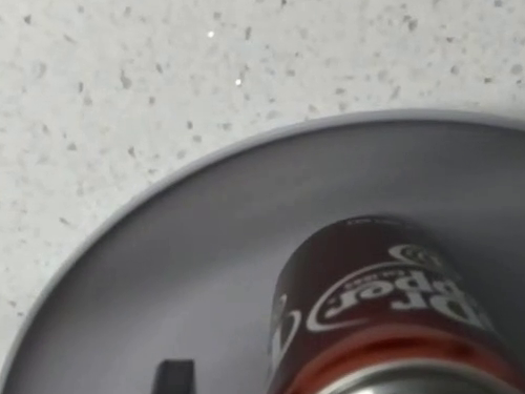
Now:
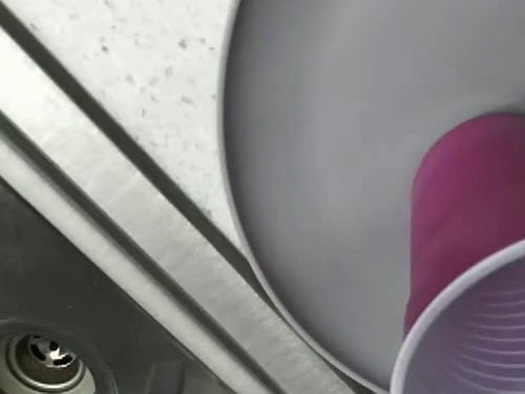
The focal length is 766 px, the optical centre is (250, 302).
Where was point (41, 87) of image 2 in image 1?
out of view
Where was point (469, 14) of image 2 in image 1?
hidden
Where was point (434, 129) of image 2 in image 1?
out of view
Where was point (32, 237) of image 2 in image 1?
out of view
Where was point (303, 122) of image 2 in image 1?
out of view
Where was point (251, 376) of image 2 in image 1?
out of view
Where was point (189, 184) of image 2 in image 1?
out of view
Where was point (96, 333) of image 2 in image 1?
out of view
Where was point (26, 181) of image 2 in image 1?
out of view
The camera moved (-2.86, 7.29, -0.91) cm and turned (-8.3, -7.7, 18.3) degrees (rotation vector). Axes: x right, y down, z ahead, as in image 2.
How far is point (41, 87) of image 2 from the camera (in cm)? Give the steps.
Match in image 1: out of view, so can't triangulate
Depth by eye ~ 27.1 cm
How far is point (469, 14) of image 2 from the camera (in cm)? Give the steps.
Match in image 1: hidden, so can't triangulate
Depth by eye ~ 25.2 cm
